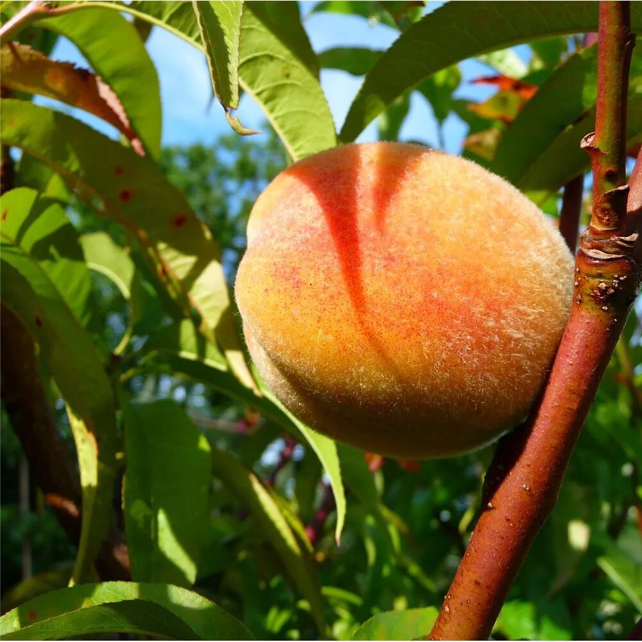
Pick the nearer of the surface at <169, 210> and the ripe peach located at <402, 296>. ripe peach located at <402, 296>
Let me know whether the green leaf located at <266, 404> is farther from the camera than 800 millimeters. No.
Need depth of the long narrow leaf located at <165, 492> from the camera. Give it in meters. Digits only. 0.280
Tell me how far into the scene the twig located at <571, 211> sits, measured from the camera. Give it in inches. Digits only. 10.3
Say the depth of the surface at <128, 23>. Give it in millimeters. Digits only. 281
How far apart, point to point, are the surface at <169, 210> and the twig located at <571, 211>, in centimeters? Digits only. 10.7
